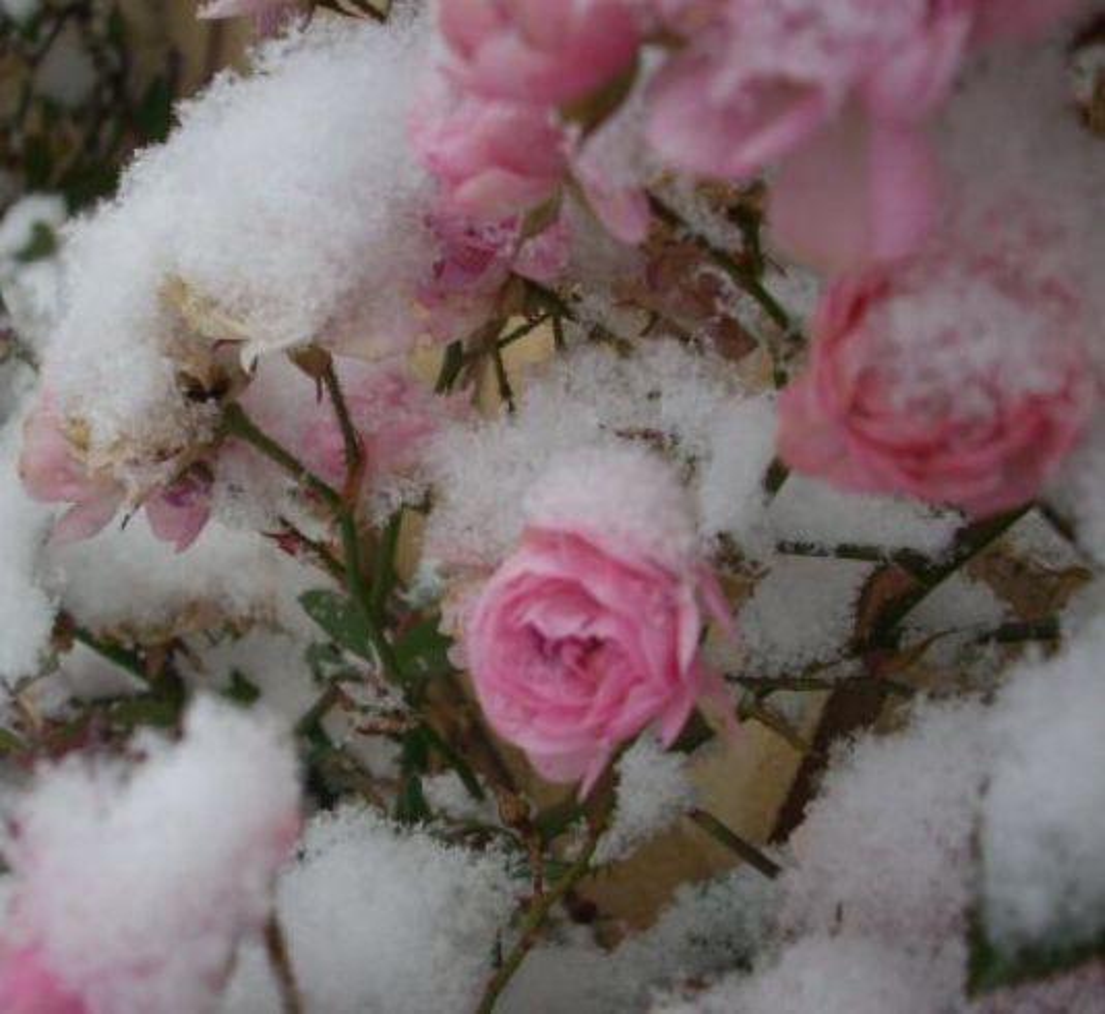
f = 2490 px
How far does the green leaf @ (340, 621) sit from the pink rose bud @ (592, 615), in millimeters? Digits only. 117
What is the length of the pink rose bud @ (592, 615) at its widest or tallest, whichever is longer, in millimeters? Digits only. 45
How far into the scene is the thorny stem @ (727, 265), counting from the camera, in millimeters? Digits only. 350
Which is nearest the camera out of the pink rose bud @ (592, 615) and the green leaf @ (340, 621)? pink rose bud
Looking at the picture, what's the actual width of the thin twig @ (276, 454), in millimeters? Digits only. 3
